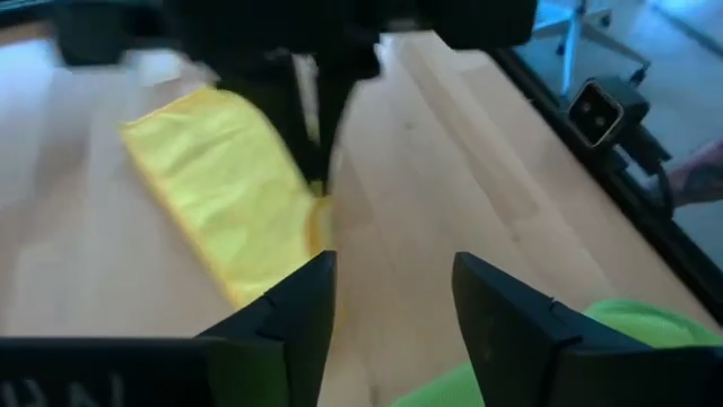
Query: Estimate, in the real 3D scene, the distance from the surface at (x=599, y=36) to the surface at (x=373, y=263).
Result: Just about 181.9 centimeters.
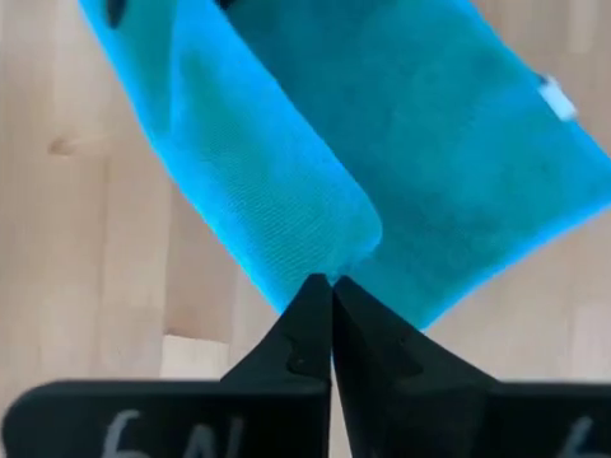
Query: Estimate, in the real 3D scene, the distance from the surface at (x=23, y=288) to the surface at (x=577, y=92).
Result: Just about 35.7 centimeters.
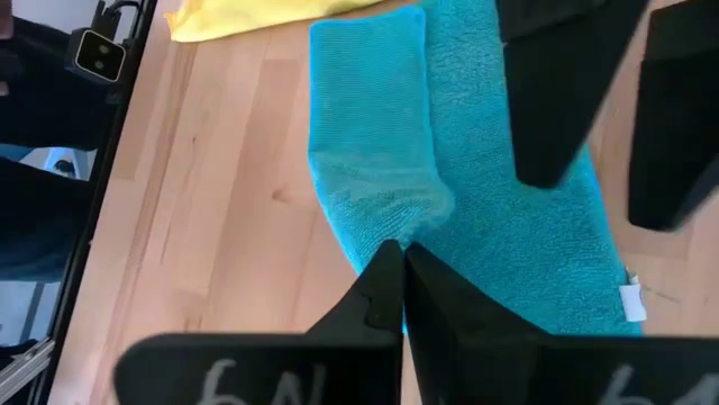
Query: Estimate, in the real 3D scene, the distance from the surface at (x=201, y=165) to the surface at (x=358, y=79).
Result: Just about 17.6 centimeters.
